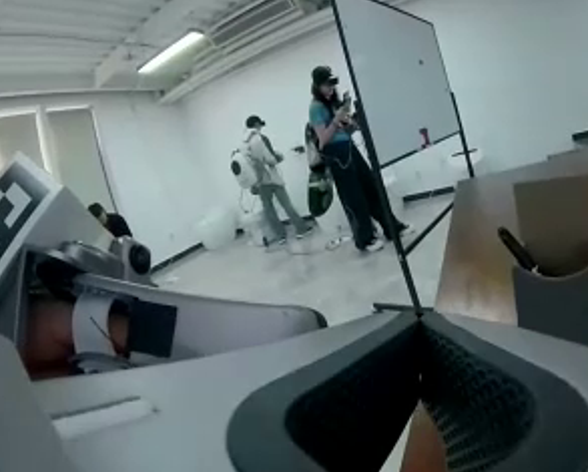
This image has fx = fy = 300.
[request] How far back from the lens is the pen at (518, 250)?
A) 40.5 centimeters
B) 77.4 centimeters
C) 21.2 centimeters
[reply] C
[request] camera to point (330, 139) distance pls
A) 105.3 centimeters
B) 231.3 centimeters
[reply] B
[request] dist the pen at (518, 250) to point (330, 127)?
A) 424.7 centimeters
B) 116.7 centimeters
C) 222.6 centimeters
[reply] C
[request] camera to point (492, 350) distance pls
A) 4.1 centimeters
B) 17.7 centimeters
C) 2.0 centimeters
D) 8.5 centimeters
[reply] D
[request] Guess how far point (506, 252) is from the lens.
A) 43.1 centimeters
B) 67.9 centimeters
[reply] A
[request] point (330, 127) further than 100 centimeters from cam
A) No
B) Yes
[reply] B
